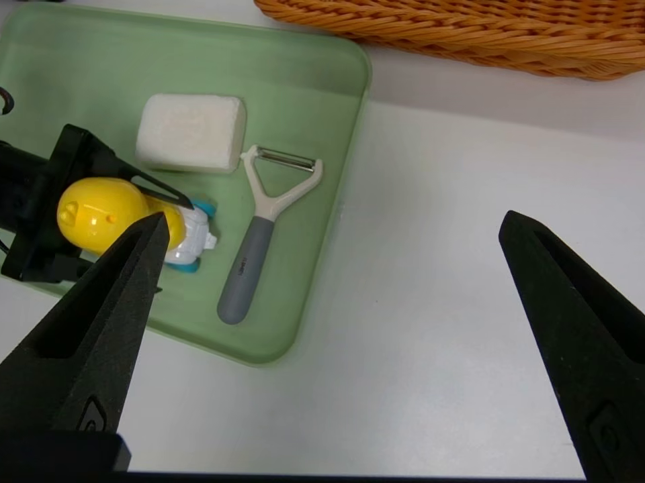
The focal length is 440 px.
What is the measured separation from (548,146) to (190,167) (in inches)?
10.66

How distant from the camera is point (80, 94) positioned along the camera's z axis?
0.40m

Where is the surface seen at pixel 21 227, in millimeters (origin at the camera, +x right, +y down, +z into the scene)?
(-193, -9, 267)

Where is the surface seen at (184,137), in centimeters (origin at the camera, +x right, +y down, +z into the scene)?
(-11.1, -8.3, 34.3)

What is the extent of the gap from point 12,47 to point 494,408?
550mm

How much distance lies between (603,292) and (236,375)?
0.30m

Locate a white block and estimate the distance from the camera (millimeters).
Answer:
[191, 133], 343 millimeters

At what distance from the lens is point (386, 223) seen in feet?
1.10

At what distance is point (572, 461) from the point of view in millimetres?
290

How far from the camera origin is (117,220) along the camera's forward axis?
258 millimetres

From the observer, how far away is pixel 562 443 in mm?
293

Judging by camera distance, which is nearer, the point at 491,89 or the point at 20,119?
the point at 491,89

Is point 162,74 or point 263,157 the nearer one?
point 263,157

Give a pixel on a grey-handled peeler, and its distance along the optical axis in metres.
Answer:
(258, 242), 0.331 metres

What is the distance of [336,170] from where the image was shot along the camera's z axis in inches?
13.61

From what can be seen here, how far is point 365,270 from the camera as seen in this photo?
33.2 centimetres

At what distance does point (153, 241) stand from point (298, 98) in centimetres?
28.1

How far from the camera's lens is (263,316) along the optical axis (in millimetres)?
339

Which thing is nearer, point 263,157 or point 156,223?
point 156,223

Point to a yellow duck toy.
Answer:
(97, 214)
